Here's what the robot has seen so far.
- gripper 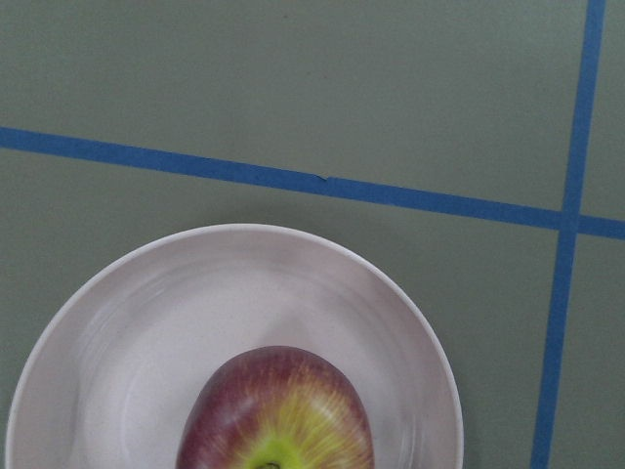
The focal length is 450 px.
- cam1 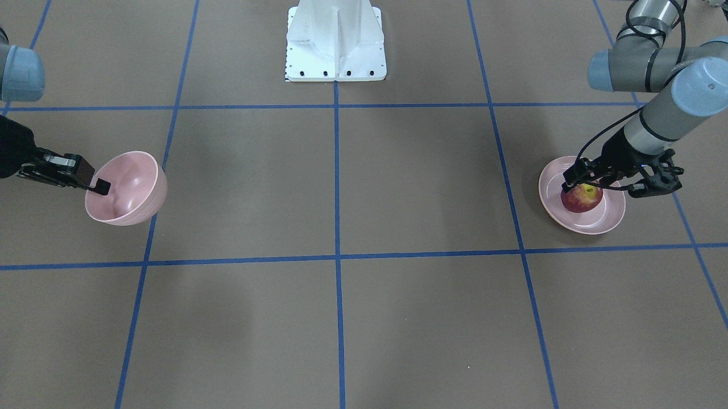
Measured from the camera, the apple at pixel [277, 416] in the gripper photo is 167 mm away.
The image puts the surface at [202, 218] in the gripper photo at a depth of 224 mm.
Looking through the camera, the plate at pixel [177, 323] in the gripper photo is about 218 mm away.
